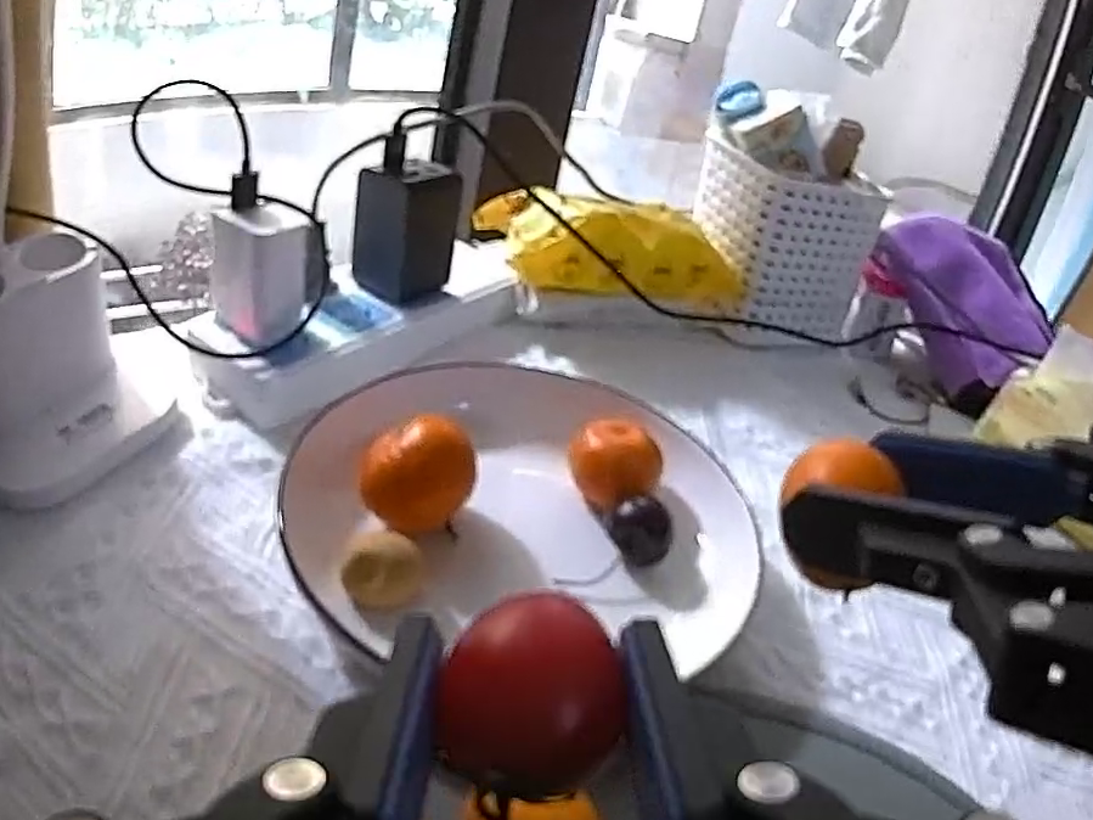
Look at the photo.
[request] In 'the orange seen at (418, 470) is ___ the camera than the red tomato seen at (533, 679)', which phrase, farther from or closer to, would make the sentence right?
(A) farther from
(B) closer to
[reply] (A)
[request] If the red tomato seen at (533, 679) were put where the orange seen at (418, 470) is and the orange seen at (418, 470) where the red tomato seen at (533, 679) is, would the orange seen at (418, 470) be moving toward the camera?
(A) yes
(B) no
[reply] (A)
